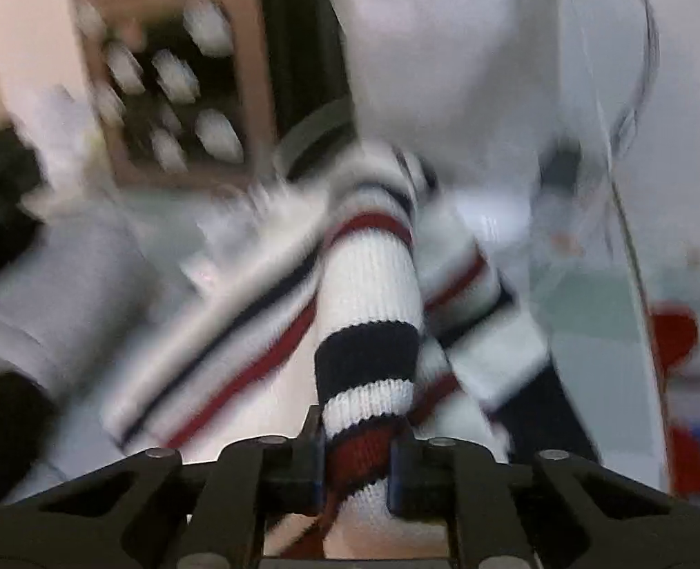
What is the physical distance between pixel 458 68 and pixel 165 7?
1.066 feet

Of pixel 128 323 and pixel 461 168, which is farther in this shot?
pixel 128 323

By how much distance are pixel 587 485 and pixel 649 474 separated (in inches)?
10.11

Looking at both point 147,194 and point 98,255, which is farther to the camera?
point 147,194

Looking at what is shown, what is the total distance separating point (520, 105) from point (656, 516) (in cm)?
30.4

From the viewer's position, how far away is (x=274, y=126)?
0.51 metres

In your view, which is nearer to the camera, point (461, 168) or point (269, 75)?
point (461, 168)

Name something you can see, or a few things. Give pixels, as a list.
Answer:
- striped sweater (369,313)

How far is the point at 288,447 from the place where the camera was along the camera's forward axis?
9.8 cm

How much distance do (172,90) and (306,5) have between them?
0.566 ft

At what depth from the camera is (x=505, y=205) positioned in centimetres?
35.5

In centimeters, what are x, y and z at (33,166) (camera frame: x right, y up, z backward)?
(-29.9, 11.3, -41.2)

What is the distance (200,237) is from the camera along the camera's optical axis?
0.53 meters

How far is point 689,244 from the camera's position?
63.4cm

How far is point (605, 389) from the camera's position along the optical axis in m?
0.34

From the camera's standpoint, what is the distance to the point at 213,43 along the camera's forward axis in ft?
1.46

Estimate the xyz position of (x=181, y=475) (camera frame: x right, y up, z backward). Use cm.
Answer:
(-3.0, -3.3, -8.3)

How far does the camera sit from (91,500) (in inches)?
2.83
